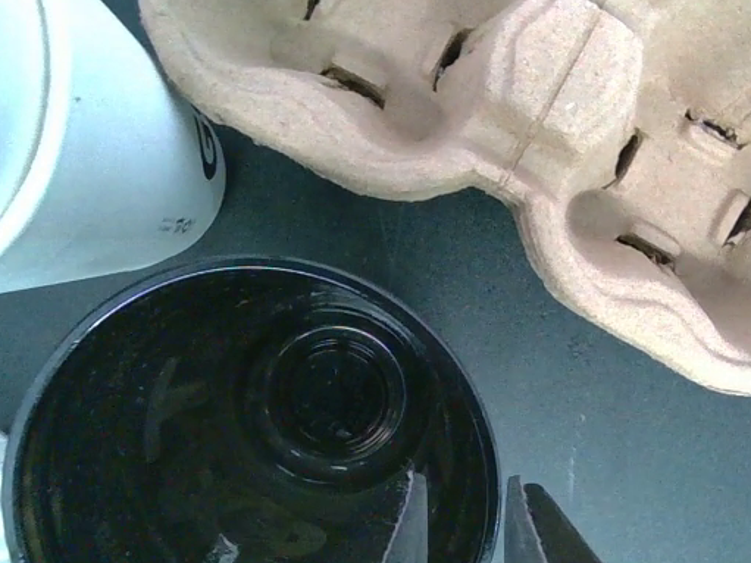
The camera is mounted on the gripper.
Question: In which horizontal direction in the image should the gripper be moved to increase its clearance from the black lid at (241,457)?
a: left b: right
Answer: b: right

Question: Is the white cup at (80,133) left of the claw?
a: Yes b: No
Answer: a: Yes

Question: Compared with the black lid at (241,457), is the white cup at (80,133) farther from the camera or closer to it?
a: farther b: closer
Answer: b: closer

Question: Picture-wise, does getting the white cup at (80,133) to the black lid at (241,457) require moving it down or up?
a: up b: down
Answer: b: down

